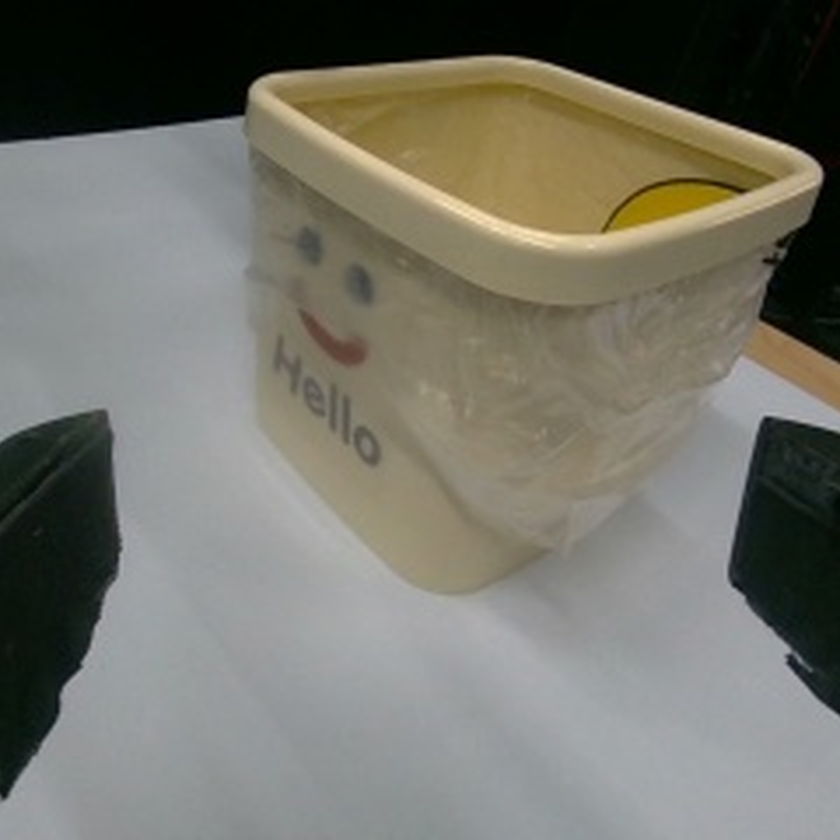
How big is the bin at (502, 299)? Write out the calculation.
Actual span ≈ 22.4 cm
Edge pixels: (389, 565), (559, 68)
Apparent span = √((559 - 389)² + (565 - 68)²) = 525 px
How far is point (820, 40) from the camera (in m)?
1.503
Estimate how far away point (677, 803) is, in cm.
23.5
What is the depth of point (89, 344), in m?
0.381
